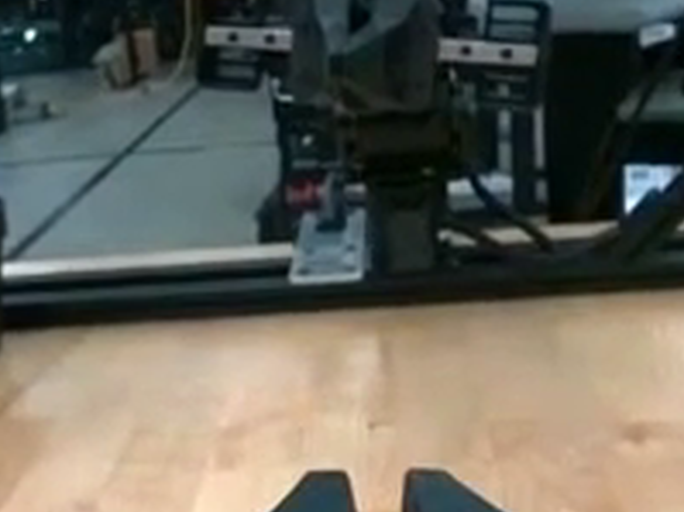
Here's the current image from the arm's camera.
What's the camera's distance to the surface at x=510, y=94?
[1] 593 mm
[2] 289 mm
[1] 593 mm

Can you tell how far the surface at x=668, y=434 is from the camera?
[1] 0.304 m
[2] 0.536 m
[2] 0.536 m

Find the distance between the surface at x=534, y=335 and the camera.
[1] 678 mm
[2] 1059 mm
[1] 678 mm

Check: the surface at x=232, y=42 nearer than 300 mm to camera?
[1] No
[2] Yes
[1] No

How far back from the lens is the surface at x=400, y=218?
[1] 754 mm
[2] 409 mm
[1] 754 mm

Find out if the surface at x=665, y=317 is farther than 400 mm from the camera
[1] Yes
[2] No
[1] Yes

